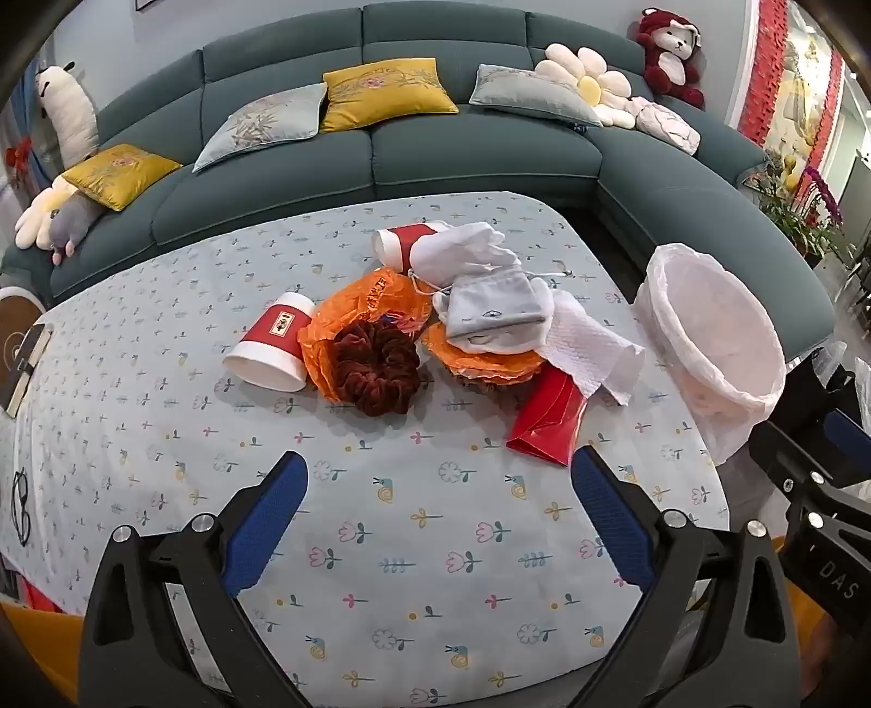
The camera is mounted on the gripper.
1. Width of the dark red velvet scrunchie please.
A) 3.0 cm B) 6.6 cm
B) 6.6 cm
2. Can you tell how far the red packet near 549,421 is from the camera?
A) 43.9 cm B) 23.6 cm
B) 23.6 cm
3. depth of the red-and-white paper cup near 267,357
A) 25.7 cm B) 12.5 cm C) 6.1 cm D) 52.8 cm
A) 25.7 cm
